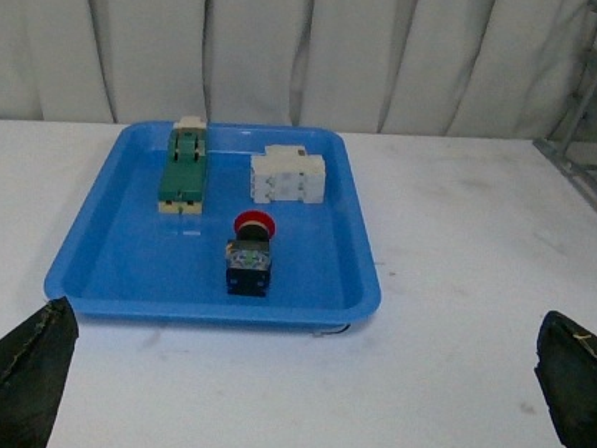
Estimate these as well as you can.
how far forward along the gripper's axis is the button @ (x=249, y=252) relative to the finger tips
about 306 mm
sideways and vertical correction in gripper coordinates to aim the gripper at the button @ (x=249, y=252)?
left: 5 mm, down: 216 mm
